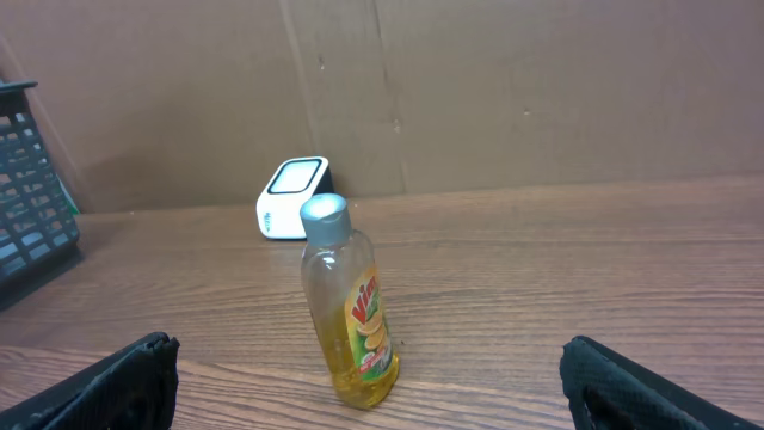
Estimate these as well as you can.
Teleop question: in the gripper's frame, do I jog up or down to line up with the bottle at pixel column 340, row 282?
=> down
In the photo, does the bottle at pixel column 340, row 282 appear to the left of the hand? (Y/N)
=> Y
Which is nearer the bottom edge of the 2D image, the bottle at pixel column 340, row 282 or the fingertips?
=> the fingertips
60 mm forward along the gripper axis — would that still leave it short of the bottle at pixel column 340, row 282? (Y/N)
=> Y
